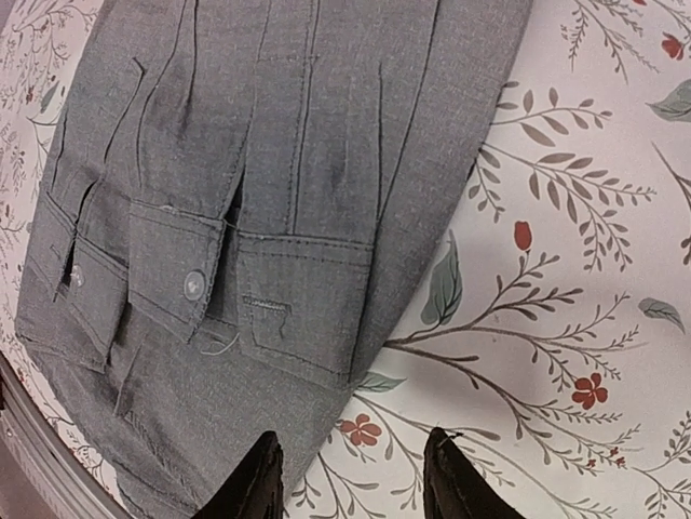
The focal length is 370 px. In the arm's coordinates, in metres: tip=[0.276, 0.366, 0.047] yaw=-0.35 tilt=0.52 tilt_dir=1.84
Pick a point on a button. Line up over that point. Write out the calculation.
Button: at (195, 283)
Spot straight below the gripper: (384, 395)
Offset right in the picture ≈ -0.072 m
Offset up in the picture ≈ 0.043 m
Picture right, in the arm's axes = (cos(yaw), sin(yaw)) = (cos(-0.35), sin(-0.35)) = (0.939, -0.343)
Picture up, in the arm's axes = (-sin(yaw), cos(yaw)) = (0.343, 0.939)
Move = offset right · picture right + offset up · picture up = -0.072 · (0.939, -0.343) + 0.043 · (0.343, 0.939) = (-0.053, 0.065) m
Target = tip + move = (0.276, 0.366) + (-0.053, 0.065) = (0.223, 0.431) m
Length of the move = √((-0.053)² + 0.065²) = 0.084 m
Lined up already (within 0.02 m)? 0.084 ≥ 0.02, so no
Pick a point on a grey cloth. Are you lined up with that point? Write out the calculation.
Grey cloth: at (260, 159)
Spot straight below the gripper: (384, 395)
Offset right in the picture ≈ -0.042 m
Offset up in the picture ≈ 0.089 m
Picture right, in the arm's axes = (cos(yaw), sin(yaw)) = (cos(-0.35), sin(-0.35)) = (0.939, -0.343)
Picture up, in the arm's axes = (-sin(yaw), cos(yaw)) = (0.343, 0.939)
Move = offset right · picture right + offset up · picture up = -0.042 · (0.939, -0.343) + 0.089 · (0.343, 0.939) = (-0.009, 0.098) m
Target = tip + move = (0.276, 0.366) + (-0.009, 0.098) = (0.267, 0.464) m
Length of the move = √((-0.009)² + 0.098²) = 0.098 m
Lined up (within 0.02 m)? 0.098 ≥ 0.02, so no
